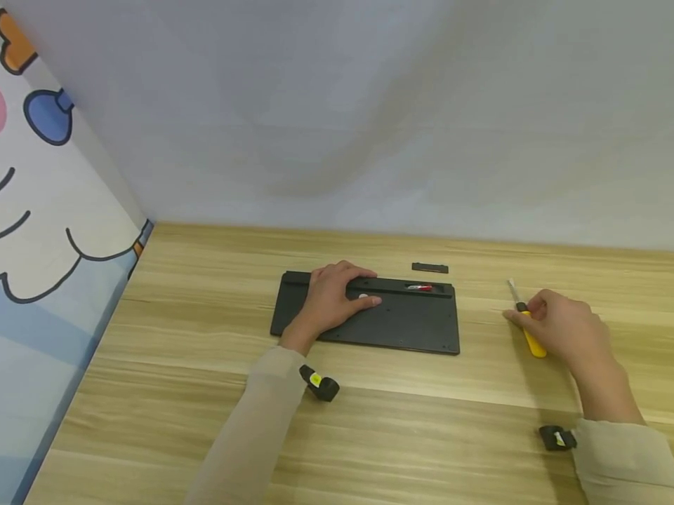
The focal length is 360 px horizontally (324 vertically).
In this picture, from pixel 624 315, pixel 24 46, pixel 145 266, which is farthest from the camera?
pixel 145 266

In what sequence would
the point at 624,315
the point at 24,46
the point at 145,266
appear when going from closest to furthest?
1. the point at 24,46
2. the point at 624,315
3. the point at 145,266

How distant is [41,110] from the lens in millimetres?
429

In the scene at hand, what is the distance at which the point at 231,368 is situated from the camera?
20.68 inches

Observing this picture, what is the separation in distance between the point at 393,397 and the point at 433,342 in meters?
0.107

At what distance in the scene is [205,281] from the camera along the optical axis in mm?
608

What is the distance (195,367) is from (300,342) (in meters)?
0.185

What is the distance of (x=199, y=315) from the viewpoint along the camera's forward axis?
580mm

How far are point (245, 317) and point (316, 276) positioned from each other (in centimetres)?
13.8

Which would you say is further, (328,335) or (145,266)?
(145,266)

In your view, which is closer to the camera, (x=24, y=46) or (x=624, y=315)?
(x=24, y=46)

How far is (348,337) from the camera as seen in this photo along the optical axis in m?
0.549

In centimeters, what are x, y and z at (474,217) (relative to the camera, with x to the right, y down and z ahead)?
(22.9, -6.6, 62.5)

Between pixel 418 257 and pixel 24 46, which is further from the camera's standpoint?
pixel 418 257

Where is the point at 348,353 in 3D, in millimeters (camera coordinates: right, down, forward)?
(16, 168, 539)

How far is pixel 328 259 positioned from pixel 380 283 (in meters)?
0.102

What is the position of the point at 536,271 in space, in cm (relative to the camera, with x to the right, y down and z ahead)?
(32.6, 3.5, 62.2)

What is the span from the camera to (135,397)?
0.501 meters

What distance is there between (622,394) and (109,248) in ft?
2.404

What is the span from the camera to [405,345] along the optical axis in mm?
543

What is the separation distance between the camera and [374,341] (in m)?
0.546

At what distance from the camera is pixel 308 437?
478 millimetres

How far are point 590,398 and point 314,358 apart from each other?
0.335 m
